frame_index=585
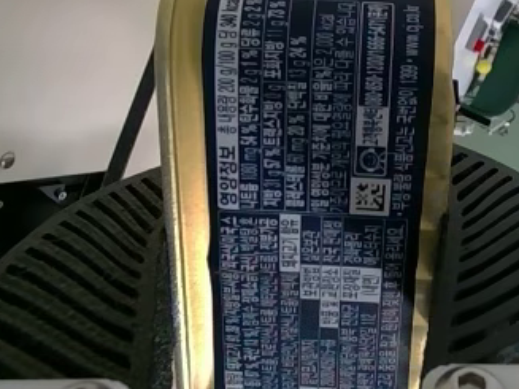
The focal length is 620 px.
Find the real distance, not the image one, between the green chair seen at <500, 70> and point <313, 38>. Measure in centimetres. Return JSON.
{"result_cm": 249.2}
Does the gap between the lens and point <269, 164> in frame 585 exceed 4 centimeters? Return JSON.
{"result": true}
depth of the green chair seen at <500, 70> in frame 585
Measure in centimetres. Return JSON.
{"result_cm": 235.1}
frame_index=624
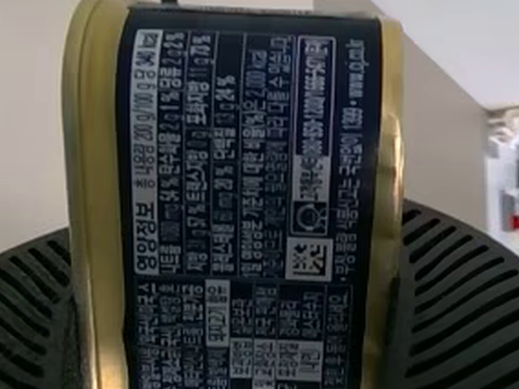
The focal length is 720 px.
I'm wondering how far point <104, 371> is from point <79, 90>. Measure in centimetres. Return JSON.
{"result_cm": 4.3}
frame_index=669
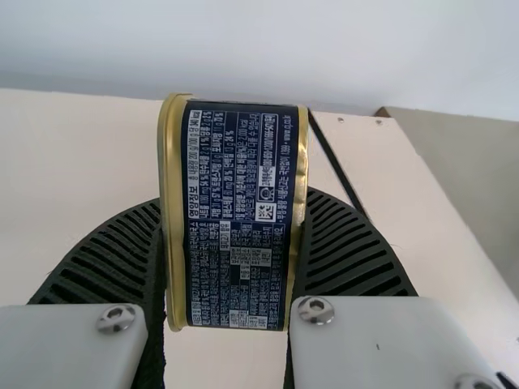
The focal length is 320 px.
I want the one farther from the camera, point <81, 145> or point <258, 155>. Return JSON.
{"result": "point <81, 145>"}
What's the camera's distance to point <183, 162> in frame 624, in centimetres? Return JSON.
{"result_cm": 10.3}
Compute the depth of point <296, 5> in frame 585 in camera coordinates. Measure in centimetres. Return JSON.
{"result_cm": 9.9}
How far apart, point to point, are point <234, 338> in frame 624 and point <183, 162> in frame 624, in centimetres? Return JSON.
{"result_cm": 2.8}
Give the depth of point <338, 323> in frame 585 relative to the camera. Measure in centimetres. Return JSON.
{"result_cm": 11.4}
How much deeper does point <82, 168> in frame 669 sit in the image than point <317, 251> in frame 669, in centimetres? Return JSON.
{"result_cm": 25.1}
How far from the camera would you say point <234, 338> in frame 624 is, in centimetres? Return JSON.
{"result_cm": 10.9}
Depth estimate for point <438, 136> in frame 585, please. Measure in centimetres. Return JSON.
{"result_cm": 10.0}
